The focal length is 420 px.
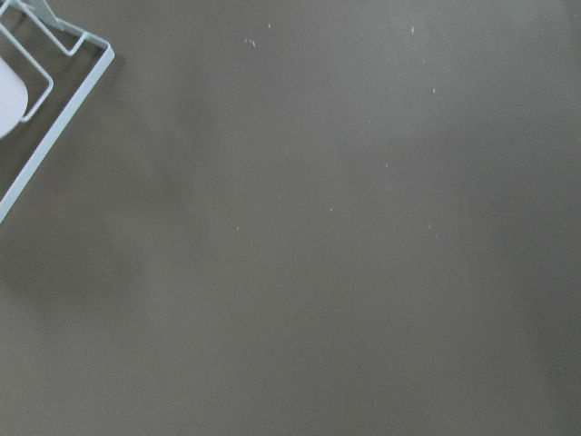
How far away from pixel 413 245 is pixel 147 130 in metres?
0.256

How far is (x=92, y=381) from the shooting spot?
322 millimetres

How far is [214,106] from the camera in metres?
0.384

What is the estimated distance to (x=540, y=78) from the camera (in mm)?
430

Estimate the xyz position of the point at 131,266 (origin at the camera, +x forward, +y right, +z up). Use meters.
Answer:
(0.344, -0.130, -0.038)

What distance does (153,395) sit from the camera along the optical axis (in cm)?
32.4

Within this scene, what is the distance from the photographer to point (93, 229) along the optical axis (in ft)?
1.141

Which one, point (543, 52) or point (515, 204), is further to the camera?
point (543, 52)

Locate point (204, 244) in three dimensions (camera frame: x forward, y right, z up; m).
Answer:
(0.355, -0.072, -0.020)

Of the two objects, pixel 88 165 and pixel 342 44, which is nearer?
pixel 88 165

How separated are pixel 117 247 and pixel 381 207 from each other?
0.229 m

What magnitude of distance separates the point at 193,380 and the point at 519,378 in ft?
0.893

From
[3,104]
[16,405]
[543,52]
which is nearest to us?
[3,104]

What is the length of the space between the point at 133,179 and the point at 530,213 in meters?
0.361

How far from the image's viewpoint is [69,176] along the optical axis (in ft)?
1.167

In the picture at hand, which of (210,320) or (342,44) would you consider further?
(342,44)

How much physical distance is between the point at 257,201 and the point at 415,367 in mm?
193

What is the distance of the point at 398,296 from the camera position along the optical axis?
36.3 cm

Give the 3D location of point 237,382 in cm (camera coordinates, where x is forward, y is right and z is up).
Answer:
(33.3, -4.2, -12.8)

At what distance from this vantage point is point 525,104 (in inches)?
16.56

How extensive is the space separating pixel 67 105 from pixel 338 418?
0.340 m

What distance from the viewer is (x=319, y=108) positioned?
0.395 metres

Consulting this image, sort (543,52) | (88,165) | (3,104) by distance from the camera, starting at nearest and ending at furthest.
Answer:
(3,104), (88,165), (543,52)
